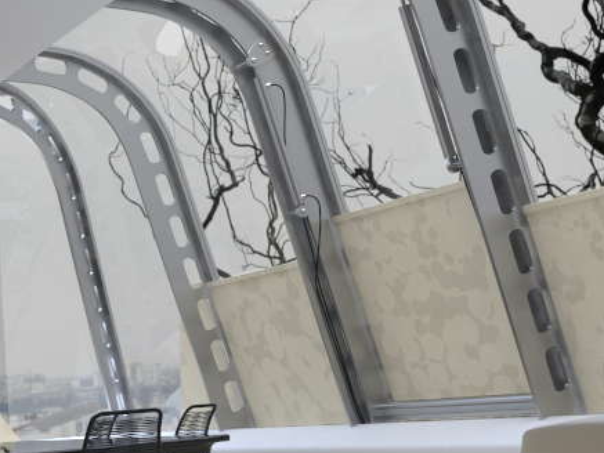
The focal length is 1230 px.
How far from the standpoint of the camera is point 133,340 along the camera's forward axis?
31.5 ft

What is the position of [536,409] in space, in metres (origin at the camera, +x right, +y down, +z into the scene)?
(1.11, 0.86, 5.73)

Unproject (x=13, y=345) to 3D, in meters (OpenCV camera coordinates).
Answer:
(-2.27, 0.94, 9.65)

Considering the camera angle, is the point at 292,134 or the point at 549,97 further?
the point at 292,134

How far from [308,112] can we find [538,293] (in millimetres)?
1819

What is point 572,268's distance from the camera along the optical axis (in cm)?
565

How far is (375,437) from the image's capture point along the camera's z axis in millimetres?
6550

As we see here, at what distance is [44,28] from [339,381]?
251 cm

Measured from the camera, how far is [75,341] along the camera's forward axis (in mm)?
9814

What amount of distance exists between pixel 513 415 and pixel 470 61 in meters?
1.77

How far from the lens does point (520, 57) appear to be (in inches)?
223

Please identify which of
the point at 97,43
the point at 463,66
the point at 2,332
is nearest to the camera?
the point at 463,66

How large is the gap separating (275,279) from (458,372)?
1586 millimetres

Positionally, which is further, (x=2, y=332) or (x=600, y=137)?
(x=2, y=332)

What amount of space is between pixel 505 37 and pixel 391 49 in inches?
31.3

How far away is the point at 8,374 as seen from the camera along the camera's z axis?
31.7 ft

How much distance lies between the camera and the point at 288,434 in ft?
24.3

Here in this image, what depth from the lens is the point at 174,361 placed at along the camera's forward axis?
916 cm

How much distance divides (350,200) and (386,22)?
3.65 feet

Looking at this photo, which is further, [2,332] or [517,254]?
[2,332]

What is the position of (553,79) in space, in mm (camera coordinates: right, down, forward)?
(1131, -659, 5535)

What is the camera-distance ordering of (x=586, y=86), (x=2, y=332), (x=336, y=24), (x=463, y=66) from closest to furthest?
1. (x=586, y=86)
2. (x=463, y=66)
3. (x=336, y=24)
4. (x=2, y=332)

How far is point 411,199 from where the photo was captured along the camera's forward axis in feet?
21.0
